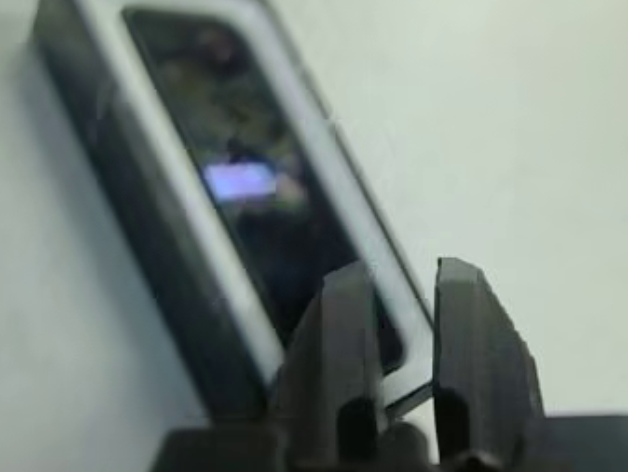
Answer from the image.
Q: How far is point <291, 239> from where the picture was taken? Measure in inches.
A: 4.5
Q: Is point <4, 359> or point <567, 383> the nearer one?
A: point <4, 359>
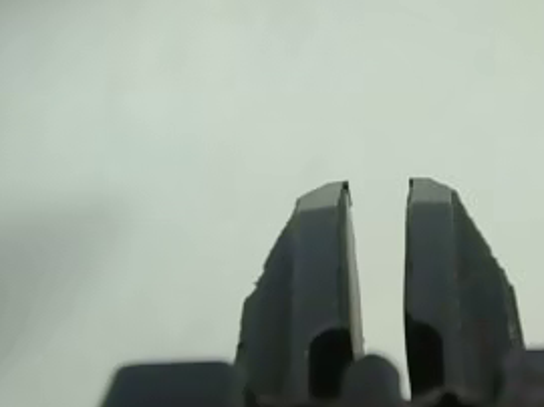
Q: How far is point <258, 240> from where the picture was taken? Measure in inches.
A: 7.1
